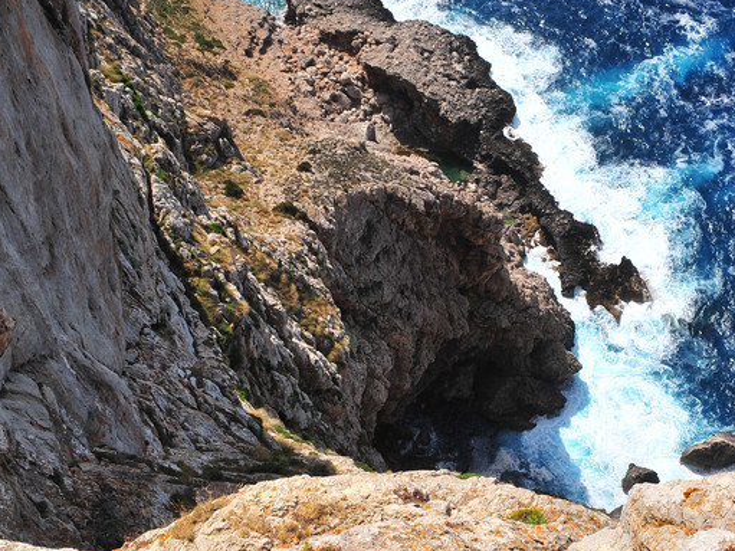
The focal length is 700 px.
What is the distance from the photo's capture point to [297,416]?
31.9m

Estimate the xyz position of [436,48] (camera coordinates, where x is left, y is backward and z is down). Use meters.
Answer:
(-7.51, -76.65, -24.52)

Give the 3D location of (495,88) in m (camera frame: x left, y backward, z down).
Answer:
(-13.57, -74.61, -19.73)

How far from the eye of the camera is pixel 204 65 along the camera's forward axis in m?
61.5

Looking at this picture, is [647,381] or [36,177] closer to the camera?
[36,177]

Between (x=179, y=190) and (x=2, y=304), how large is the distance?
20.5 m

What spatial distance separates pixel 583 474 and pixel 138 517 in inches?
1832

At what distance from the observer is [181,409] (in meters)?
24.3

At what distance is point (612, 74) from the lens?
78198 mm

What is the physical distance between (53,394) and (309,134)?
4487 centimetres

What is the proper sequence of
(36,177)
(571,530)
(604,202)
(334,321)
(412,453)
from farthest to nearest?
1. (604,202)
2. (412,453)
3. (334,321)
4. (36,177)
5. (571,530)

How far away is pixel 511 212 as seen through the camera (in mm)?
69197

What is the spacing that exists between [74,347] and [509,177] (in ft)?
189

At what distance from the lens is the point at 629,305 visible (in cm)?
6287

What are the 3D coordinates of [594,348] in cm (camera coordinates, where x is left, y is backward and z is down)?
(-2023, -6173, 654)

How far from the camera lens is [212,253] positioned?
3371 cm

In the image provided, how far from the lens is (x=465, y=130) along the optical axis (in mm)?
72998

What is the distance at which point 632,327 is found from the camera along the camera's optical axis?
6187 centimetres

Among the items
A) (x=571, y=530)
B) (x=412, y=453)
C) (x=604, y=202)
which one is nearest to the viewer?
(x=571, y=530)

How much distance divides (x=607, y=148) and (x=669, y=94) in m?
10.5

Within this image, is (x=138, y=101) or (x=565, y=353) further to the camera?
(x=565, y=353)

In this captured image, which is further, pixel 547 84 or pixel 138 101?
pixel 547 84

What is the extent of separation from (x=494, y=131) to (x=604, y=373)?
2736cm
